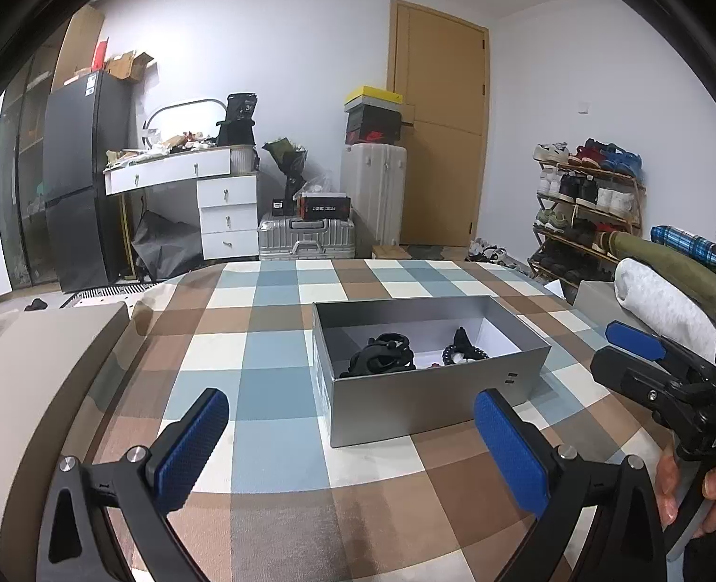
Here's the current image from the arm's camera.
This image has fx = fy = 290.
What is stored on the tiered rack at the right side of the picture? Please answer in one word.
Shoes
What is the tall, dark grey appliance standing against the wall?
It is a refrigerator.
Tell me the distance from the camera to point (x=386, y=176). Give it in feet. Round it.
5
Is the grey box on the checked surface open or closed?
The grey box is open at the top.
What's the camera's distance to the white suitcase at pixel (x=374, y=191) in feet? Round it.
5
How far back from point (x=415, y=493) is the silver suitcase at pixel (x=306, y=235) along the optical axis in feet? Round it.
4
